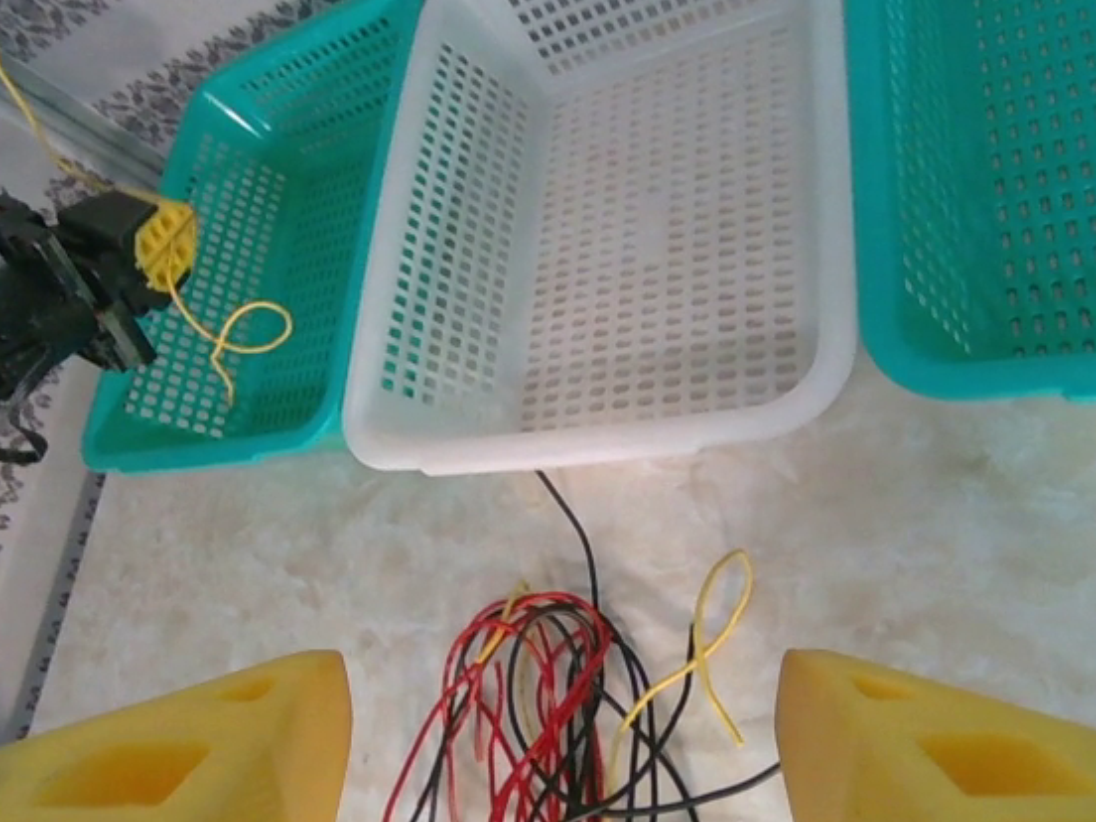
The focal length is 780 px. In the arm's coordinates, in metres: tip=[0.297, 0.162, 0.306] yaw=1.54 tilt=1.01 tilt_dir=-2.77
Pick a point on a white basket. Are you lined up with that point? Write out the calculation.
White basket: at (612, 255)
Spot straight below the gripper: (933, 737)
Error right in the image ≈ -0.130 m
Error up in the image ≈ 0.280 m
Image right, in the arm's axes = (cos(yaw), sin(yaw)) = (cos(1.54), sin(1.54)) = (0.031, 1.000)
Image up, in the arm's axes = (-sin(yaw), cos(yaw)) = (-1.000, 0.031)
Move = error right × image right + error up × image up = -0.130 × (0.031, 1.000) + 0.280 × (-1.000, 0.031) = (-0.284, -0.121) m
New position = tip + move = (0.297, 0.162) + (-0.284, -0.121) = (0.013, 0.041) m
Distance to move = √((-0.284)² + (-0.121)²) = 0.309 m
Lined up (within 0.02 m)? 0.309 ≥ 0.02, so no
